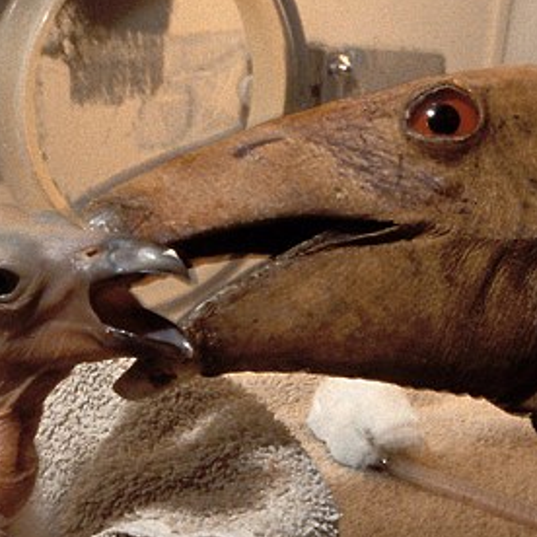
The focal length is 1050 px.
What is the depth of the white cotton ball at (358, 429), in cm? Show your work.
Edge pixels: (306, 424), (421, 424)
Real size ≈ 4.8 cm
Size in pixels = 421 − 306 = 115 px
Distance = focal length × real size ÷ size in pixels = 1050 × 4.8 ÷ 115 = 43.8 cm
